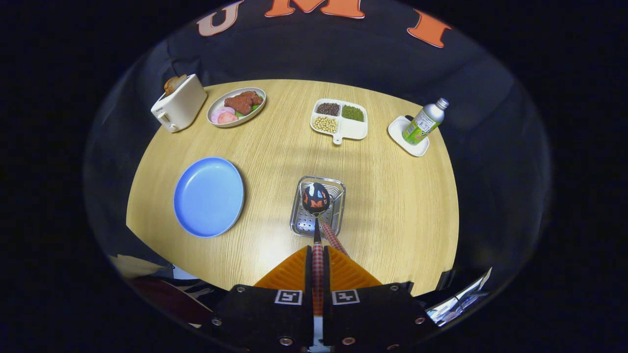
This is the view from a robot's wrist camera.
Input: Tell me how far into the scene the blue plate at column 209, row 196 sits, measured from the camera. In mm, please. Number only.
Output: 315
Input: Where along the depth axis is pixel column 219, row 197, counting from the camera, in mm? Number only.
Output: 316
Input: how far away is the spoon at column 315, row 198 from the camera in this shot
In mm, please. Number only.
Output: 198
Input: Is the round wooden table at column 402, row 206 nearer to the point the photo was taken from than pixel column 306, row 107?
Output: yes
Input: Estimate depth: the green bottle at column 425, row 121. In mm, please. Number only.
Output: 298
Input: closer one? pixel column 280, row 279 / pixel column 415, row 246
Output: pixel column 280, row 279
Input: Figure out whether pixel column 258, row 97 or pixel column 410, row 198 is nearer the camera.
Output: pixel column 410, row 198
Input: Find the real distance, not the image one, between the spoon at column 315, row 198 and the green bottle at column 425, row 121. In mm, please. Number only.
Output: 342
